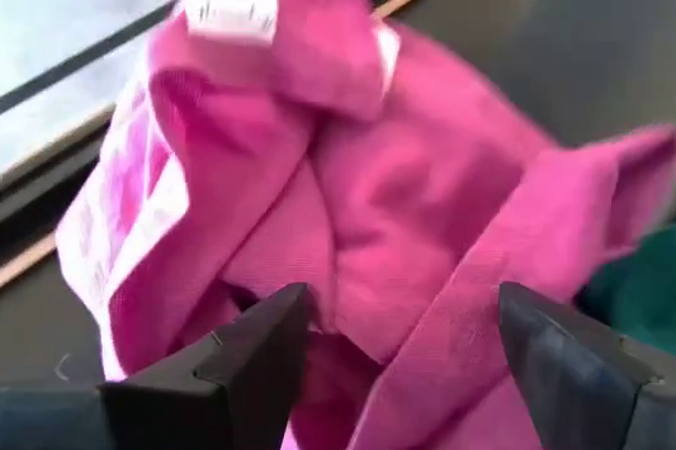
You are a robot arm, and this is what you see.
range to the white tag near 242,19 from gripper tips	3.3 in
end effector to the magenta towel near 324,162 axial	0.9 in
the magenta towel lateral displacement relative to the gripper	Left 0.9 in
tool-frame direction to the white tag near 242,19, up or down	Up
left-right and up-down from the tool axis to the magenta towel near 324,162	Left 0.9 in; up 1.3 in
